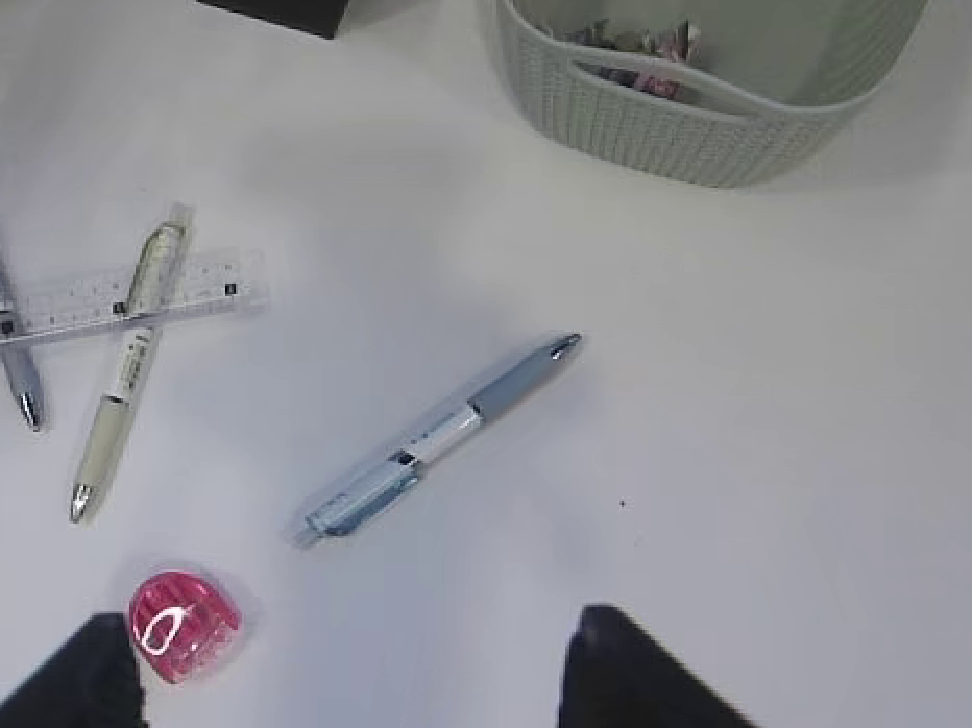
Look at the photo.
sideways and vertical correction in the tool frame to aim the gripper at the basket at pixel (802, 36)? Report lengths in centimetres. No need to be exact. Right 21 cm, then up 4 cm
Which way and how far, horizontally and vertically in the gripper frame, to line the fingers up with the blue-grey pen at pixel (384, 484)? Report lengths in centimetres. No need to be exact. Right 2 cm, then down 12 cm
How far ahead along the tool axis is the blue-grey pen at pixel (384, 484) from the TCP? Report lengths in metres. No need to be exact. 0.27 m
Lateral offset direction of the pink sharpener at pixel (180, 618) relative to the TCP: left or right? Left
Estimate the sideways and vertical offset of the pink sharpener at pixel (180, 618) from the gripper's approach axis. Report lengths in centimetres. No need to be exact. Left 6 cm, then down 17 cm
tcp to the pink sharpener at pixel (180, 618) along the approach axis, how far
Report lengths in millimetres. 240 mm
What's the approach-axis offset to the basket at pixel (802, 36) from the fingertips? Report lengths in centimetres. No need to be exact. 38 cm
